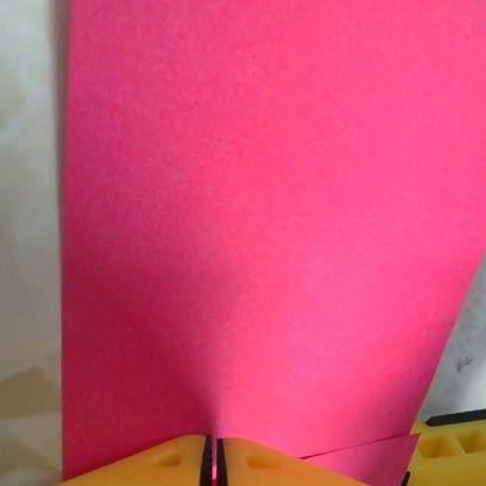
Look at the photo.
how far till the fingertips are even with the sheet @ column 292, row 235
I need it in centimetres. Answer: approximately 1.6 centimetres
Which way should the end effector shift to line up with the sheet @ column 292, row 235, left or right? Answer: right
